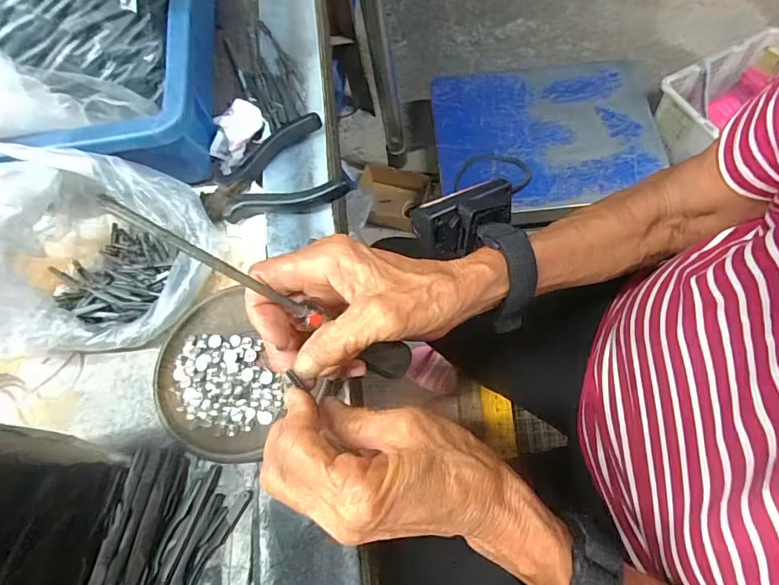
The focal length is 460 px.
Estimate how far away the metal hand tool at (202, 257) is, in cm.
20.6
